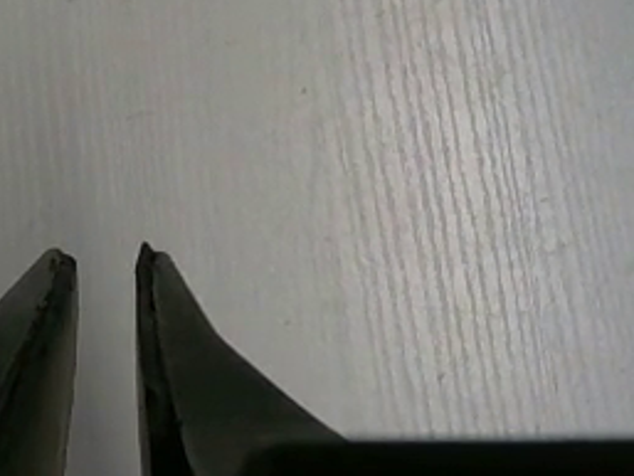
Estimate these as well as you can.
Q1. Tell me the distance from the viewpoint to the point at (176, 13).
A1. ~27.2 centimeters

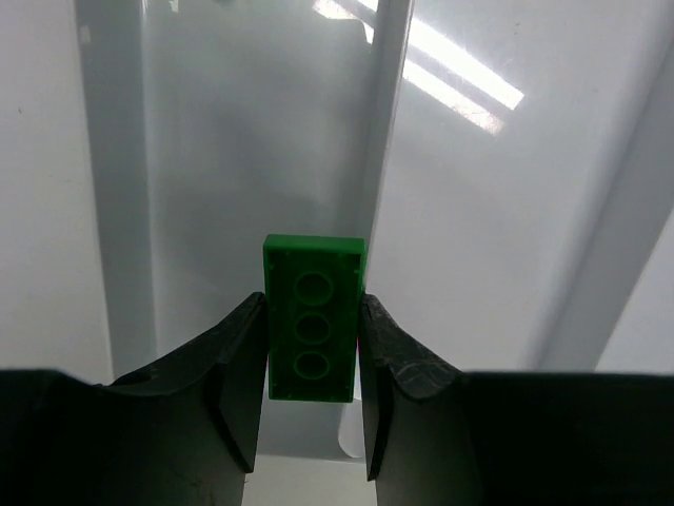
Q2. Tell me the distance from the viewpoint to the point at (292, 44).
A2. ~14.5 centimeters

